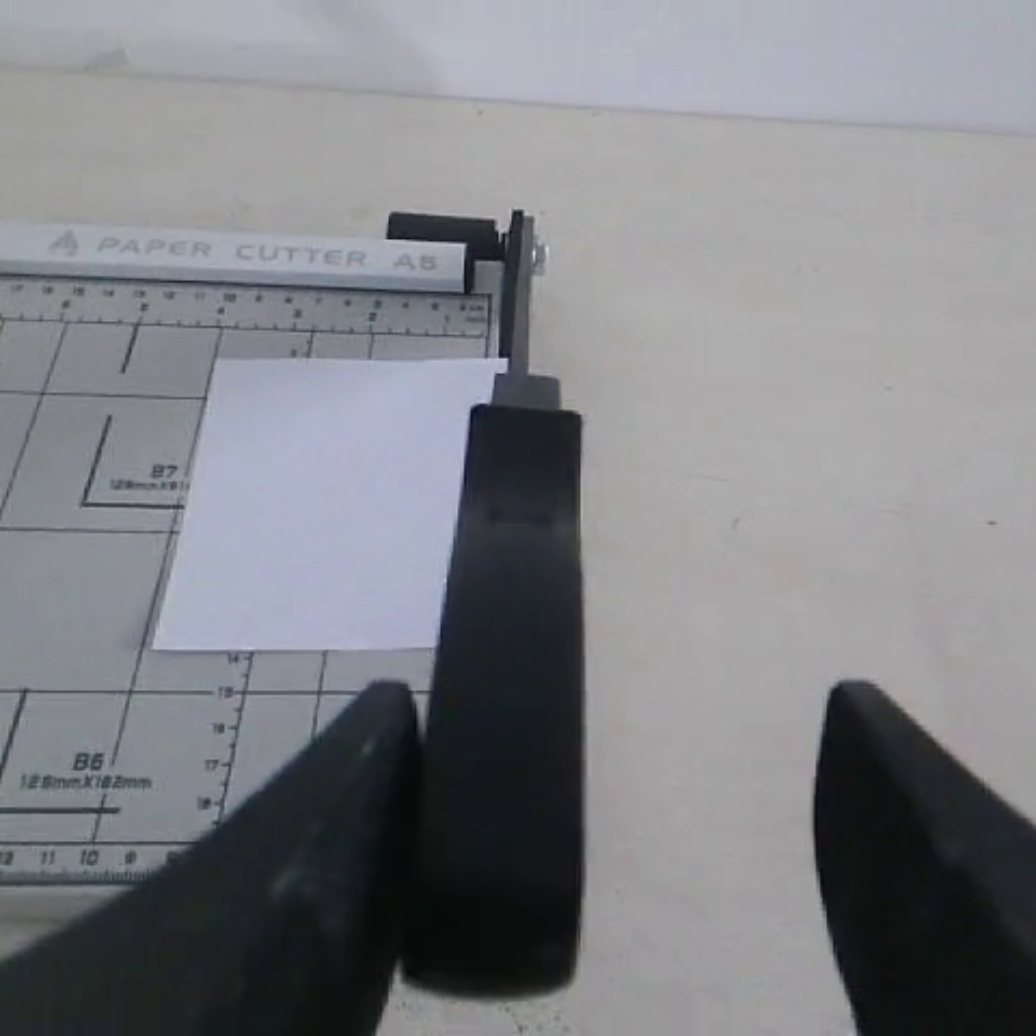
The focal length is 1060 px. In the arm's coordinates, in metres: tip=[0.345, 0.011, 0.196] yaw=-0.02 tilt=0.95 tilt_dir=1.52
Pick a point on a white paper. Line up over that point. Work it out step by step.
White paper: at (320, 516)
Spot straight below the gripper: (570, 1014)
Gap right in the picture ≈ -0.083 m
Gap up in the picture ≈ 0.131 m
Picture right, in the arm's axes = (cos(yaw), sin(yaw)) = (cos(-0.02), sin(-0.02)) = (1.000, -0.020)
Picture up, in the arm's axes = (-sin(yaw), cos(yaw)) = (0.020, 1.000)
Move = gap right × picture right + gap up × picture up = -0.083 × (1.000, -0.020) + 0.131 × (0.020, 1.000) = (-0.080, 0.133) m
New position = tip + move = (0.345, 0.011) + (-0.080, 0.133) = (0.265, 0.144) m
Distance to move = √((-0.080)² + 0.133²) = 0.155 m
Lined up to begin with (within 0.02 m)? 0.155 ≥ 0.02, so no
